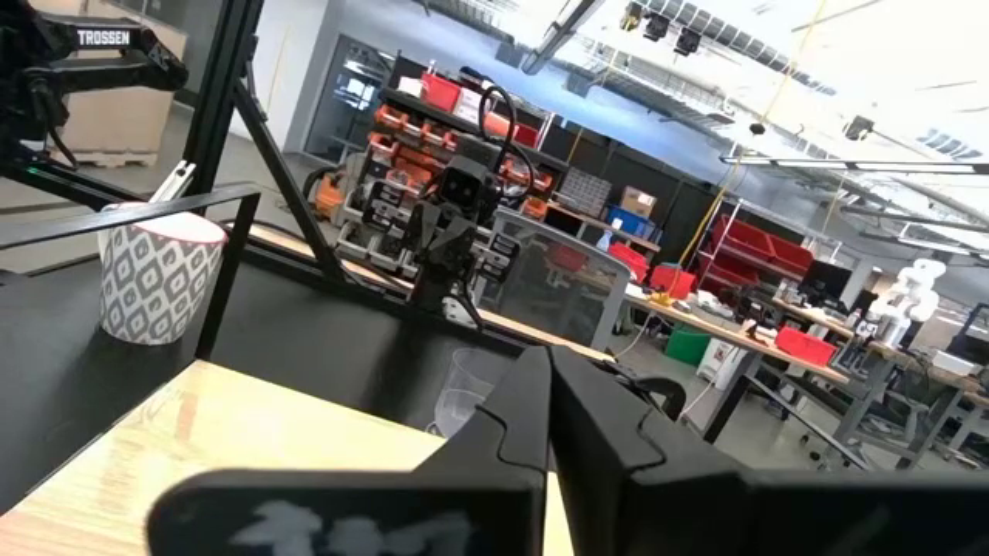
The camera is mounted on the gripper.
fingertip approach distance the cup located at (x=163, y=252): 29.8 centimetres
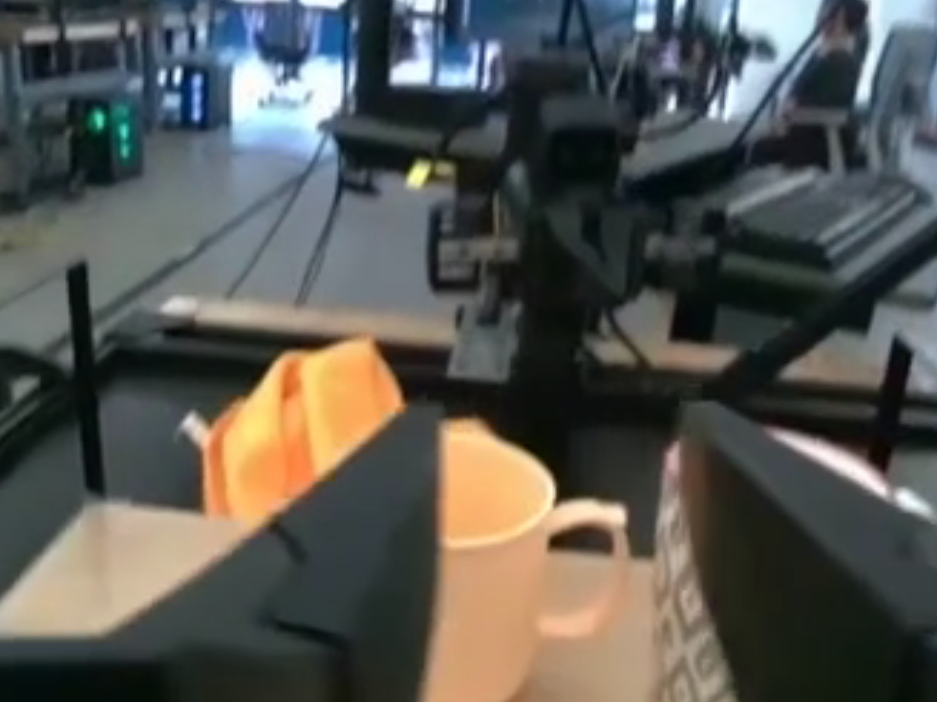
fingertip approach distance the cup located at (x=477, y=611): 17.9 centimetres
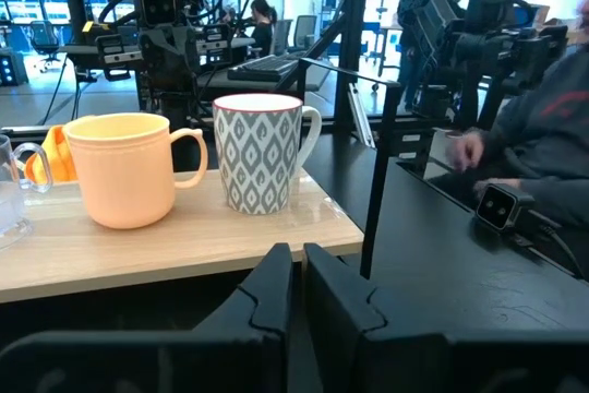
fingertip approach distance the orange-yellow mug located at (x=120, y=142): 18.2 centimetres
